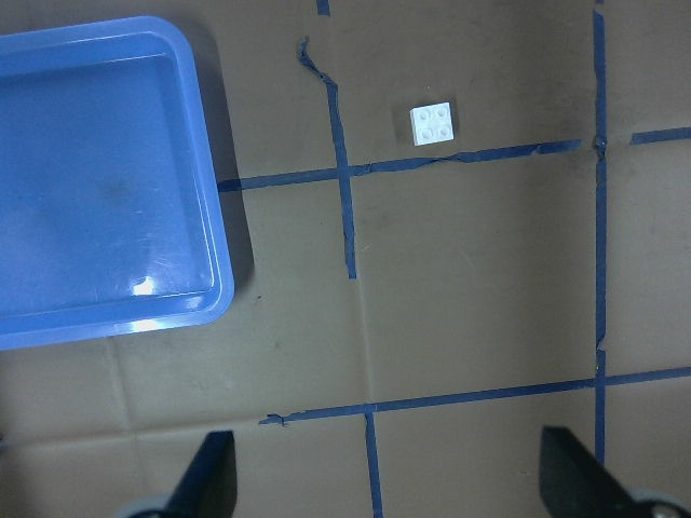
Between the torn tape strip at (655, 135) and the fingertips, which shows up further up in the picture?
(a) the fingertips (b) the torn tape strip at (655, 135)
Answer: (b)
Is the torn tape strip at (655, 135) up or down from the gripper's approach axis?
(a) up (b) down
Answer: (a)
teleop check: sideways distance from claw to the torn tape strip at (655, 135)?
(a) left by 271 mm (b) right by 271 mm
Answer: (b)
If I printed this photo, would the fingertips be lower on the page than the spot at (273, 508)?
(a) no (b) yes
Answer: (a)
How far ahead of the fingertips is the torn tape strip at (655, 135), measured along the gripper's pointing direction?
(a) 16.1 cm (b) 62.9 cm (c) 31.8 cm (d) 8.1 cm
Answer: (c)
